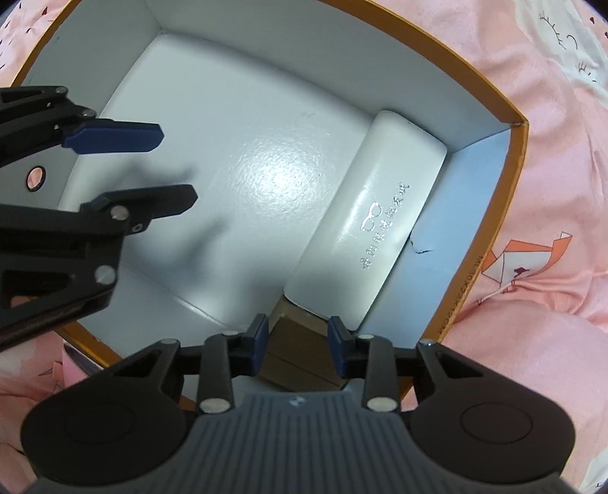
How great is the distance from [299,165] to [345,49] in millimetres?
90

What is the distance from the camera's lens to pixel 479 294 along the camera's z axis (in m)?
0.18

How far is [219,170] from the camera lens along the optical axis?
0.659 ft

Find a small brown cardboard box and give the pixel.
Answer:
[300, 353]

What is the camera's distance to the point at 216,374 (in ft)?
0.23

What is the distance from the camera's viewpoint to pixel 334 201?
0.20 meters

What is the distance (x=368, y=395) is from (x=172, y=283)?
18.9cm

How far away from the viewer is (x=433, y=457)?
3.9cm

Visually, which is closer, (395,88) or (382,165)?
(395,88)

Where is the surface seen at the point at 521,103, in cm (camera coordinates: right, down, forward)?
(21.9, -15.2, 18.5)

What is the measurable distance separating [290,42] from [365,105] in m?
0.07

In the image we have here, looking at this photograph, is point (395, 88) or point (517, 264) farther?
point (517, 264)

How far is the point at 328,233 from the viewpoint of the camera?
0.634ft

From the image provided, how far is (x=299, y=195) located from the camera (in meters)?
0.20

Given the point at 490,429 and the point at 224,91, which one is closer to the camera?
the point at 490,429

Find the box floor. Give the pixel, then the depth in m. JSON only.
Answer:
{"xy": [243, 182], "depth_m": 0.202}

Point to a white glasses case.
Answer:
(372,227)

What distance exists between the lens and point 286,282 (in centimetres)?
20.7

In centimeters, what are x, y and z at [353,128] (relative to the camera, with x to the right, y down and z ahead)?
(4.1, -9.7, 19.7)

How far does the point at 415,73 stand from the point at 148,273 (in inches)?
9.32
